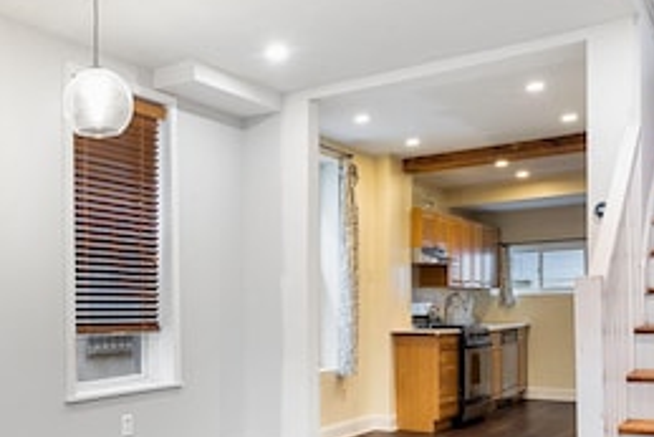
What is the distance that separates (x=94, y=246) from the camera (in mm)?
3953

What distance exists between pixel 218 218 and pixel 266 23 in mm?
1425

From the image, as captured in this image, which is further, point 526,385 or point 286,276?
point 526,385

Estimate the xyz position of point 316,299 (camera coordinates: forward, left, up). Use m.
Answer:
(4.87, 0.08, -0.53)

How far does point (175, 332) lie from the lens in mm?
4404

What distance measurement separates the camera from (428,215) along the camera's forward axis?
7664mm

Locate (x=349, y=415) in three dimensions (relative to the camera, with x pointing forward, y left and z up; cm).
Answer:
(649, -17, -170)

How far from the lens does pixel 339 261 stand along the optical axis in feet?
21.3

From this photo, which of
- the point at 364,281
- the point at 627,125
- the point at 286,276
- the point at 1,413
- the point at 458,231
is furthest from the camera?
the point at 458,231

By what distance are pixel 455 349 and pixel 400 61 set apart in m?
3.45

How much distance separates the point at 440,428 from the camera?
684 centimetres

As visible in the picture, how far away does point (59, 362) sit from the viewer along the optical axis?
142 inches

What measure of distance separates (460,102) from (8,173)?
3170mm

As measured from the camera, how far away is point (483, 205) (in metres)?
9.23

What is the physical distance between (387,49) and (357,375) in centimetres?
327

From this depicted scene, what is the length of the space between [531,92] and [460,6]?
1.70m

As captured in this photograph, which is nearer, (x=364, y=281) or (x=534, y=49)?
(x=534, y=49)

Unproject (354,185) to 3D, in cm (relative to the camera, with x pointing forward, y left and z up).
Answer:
(669, -20, 26)

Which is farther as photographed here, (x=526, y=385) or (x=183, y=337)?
(x=526, y=385)

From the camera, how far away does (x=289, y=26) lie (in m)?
3.90

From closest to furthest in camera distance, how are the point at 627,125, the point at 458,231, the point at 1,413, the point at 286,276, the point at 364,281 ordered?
1. the point at 1,413
2. the point at 627,125
3. the point at 286,276
4. the point at 364,281
5. the point at 458,231

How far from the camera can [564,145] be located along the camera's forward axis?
6758 millimetres

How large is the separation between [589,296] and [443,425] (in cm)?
436
